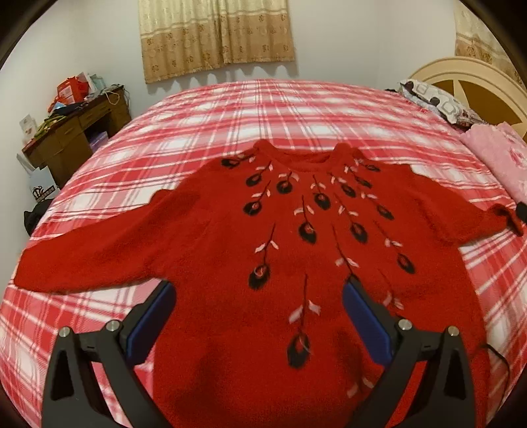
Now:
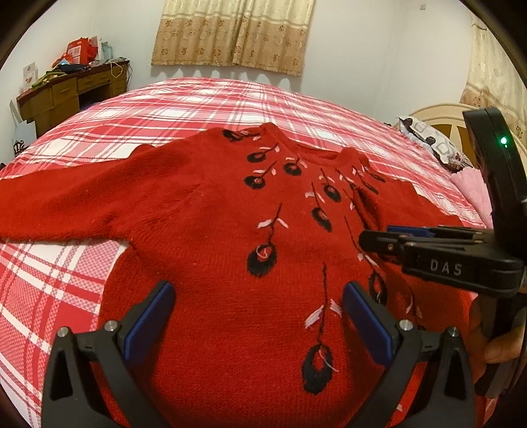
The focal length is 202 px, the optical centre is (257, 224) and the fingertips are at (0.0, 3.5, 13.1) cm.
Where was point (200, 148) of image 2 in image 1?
[205, 183]
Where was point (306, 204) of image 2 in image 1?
[295, 222]
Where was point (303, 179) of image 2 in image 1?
[294, 194]
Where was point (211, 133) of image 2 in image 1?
[213, 165]
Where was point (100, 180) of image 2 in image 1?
[132, 229]
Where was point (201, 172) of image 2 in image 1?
[209, 207]
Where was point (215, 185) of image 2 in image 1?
[221, 218]
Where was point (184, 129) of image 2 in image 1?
[190, 161]
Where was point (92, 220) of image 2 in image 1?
[135, 265]
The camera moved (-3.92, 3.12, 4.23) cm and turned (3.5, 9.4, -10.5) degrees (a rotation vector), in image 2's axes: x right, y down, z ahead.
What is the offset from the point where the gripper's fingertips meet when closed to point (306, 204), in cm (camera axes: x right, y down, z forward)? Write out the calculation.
Match in image 1: (295, 222)
Lens distortion: small
Without the rotation = (295, 222) rotated by (-3.5, -9.4, 10.5) degrees = (260, 238)
Parallax in x = 260 - 306 = -46 px
Pixels from centre = 260 - 257 = 3 px
Depth = (focal length × move right - pixels from centre × move ahead) / parallax = (202 × (-3.92) - 3 × 4.23) / (-46) = (-791.84 - 12.69) / (-46) = -804.53 / (-46) = 17.5 cm
Right of the camera = (x - centre x) × depth / focal length = (306 - 257) × 17.5 / 202 = 4.2 cm
Down from the camera = (y - centre y) × depth / focal length = (204 - 224) × 17.5 / 202 = -1.7 cm
From the fingertips = (right, down, depth) - fingertips = (4.2, -1.7, 17.5) - (0.0, 3.5, 13.1) = (4.2, -5.2, 4.4) cm
Between the fingers? no
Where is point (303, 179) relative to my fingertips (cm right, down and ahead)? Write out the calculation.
Match in image 1: (294, 194)
Lens distortion: small
Without the rotation = (294, 194) rotated by (-3.5, -9.4, 10.5) degrees = (264, 211)
Parallax in x = 264 - 303 = -39 px
Pixels from centre = 264 - 257 = 7 px
Depth = (focal length × move right - pixels from centre × move ahead) / parallax = (202 × (-3.92) - 7 × 4.23) / (-39) = (-791.84 - 29.61) / (-39) = -821.45 / (-39) = 21.1 cm
Right of the camera ≈ 4.9 cm
Down from the camera ≈ -4.9 cm
From the fingertips = (right, down, depth) - fingertips = (4.9, -4.9, 21.1) - (0.0, 3.5, 13.1) = (4.9, -8.4, 8.0) cm
Between the fingers? no
